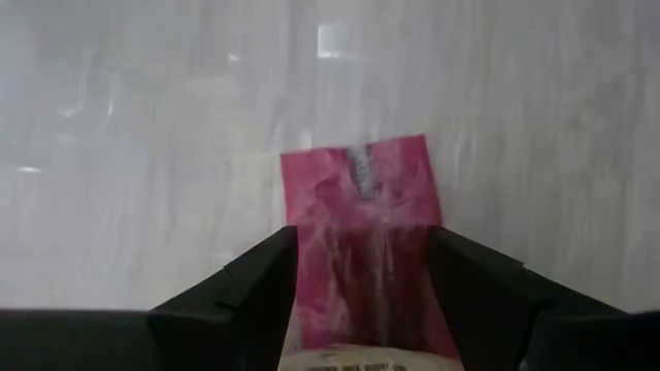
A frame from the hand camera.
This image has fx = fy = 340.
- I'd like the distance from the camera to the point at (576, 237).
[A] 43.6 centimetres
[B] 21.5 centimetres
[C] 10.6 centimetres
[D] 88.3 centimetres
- C
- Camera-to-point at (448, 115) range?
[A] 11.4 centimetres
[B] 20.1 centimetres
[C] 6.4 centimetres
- A
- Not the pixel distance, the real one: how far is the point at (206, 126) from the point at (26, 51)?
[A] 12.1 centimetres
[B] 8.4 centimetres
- B
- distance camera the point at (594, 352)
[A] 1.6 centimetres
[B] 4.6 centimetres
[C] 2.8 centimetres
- B
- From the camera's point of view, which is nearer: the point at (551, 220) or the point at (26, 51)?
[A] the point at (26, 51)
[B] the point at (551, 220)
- B
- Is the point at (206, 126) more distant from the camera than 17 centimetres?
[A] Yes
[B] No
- B
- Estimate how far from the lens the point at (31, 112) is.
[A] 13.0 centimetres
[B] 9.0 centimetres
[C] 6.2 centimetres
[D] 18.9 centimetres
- A
